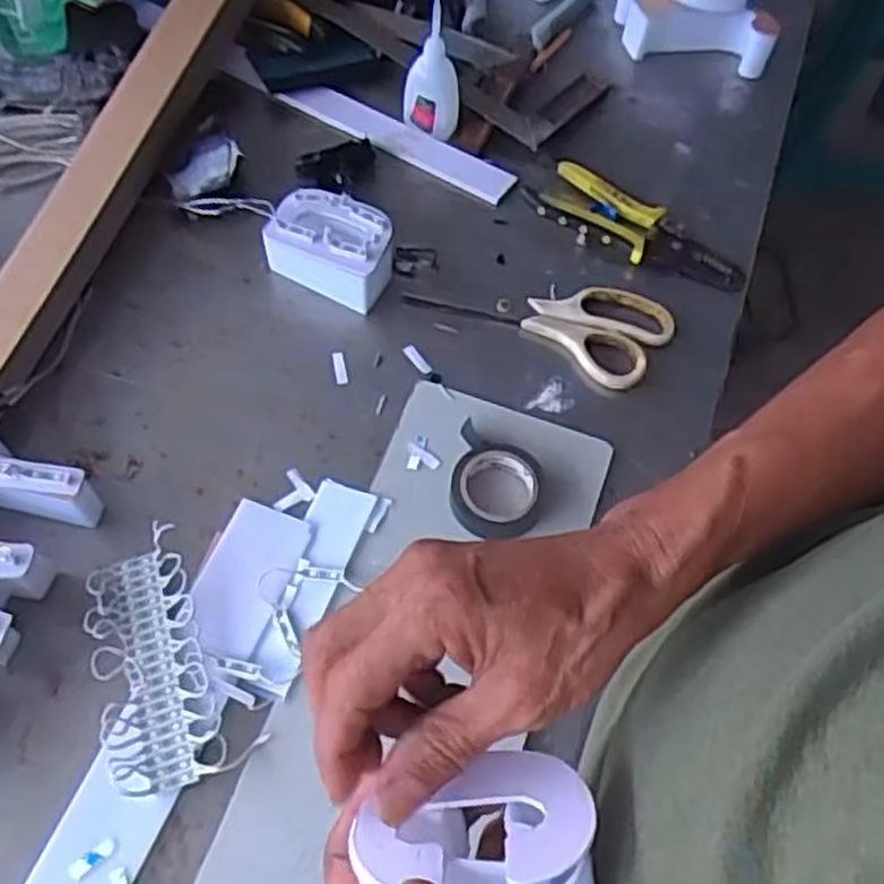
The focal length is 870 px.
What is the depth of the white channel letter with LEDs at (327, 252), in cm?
61.6
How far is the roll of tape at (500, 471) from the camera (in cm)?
54.7
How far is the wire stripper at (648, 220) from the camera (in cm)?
65.6
